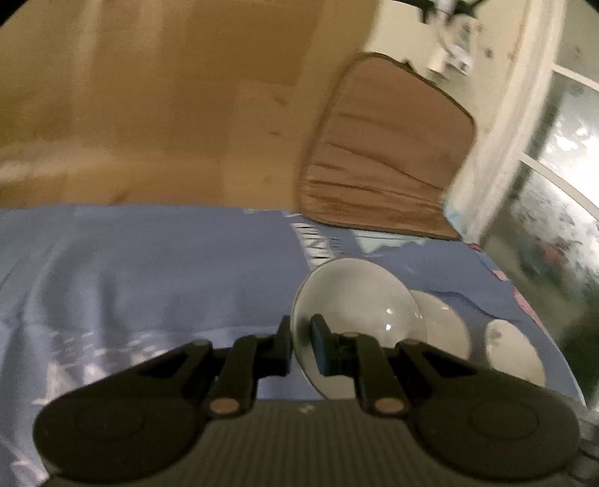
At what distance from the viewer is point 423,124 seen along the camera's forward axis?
0.45 m

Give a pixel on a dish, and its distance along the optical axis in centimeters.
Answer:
(446, 330), 22.8 centimeters

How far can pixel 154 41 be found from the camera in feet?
0.82

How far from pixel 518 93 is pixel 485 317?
545mm

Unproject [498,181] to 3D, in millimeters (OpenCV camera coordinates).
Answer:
(480, -187, 563)

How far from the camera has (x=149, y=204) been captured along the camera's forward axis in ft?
1.11

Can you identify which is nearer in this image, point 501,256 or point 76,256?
point 76,256

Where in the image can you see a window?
(554, 210)

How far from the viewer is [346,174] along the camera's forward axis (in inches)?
18.76

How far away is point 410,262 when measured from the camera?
37.9 centimetres

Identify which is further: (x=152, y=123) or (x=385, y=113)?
(x=385, y=113)

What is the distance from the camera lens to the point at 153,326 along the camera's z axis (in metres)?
0.20

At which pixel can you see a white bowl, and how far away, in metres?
(359,315), 0.174 metres

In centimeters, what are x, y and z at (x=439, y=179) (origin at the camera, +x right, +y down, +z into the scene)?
(29.4, -17.1, 55.7)

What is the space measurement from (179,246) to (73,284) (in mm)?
130

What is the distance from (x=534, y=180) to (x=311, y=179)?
0.53m

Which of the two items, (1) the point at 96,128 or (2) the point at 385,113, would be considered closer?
(1) the point at 96,128

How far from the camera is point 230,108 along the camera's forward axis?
0.36m

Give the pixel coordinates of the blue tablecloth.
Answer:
(157, 270)

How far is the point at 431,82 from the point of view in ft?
1.32

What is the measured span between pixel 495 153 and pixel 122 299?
0.76 m

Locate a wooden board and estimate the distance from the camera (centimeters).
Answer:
(169, 105), 32.4 centimeters

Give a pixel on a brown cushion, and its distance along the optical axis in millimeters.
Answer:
(386, 161), 487 millimeters
